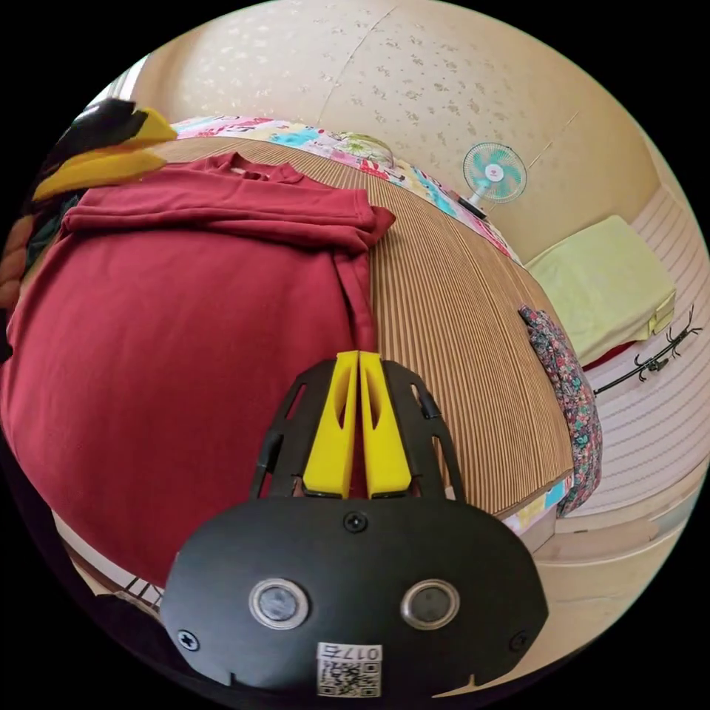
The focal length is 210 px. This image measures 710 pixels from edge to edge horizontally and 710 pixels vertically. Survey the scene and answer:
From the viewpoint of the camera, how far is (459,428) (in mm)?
201

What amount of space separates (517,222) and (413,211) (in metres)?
1.37

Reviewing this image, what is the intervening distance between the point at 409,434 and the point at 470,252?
60.3 cm

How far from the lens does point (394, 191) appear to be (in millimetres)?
497

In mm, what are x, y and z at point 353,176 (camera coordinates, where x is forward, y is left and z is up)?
(439, 3, 504)

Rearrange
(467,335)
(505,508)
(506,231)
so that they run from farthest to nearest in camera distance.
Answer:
(506,231) → (467,335) → (505,508)

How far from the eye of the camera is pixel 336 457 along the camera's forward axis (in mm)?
66

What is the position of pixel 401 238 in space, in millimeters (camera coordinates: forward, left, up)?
(338, -88, 223)

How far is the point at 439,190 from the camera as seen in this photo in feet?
2.81

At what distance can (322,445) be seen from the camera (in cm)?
7.0

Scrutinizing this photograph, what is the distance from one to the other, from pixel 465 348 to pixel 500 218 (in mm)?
1630

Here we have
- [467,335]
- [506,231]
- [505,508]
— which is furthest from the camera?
[506,231]

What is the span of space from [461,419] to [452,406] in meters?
0.02

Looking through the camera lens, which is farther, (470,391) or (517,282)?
(517,282)

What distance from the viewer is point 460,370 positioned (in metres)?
0.24

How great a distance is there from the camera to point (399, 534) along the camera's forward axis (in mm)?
40

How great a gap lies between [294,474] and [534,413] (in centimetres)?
40.4

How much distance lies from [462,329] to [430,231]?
0.30m

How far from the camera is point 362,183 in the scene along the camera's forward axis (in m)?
0.42

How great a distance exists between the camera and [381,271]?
10.46 inches

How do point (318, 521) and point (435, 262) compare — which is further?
point (435, 262)

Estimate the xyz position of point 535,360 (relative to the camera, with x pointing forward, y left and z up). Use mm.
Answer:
(362, -412, -2)

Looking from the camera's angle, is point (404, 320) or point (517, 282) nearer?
point (404, 320)
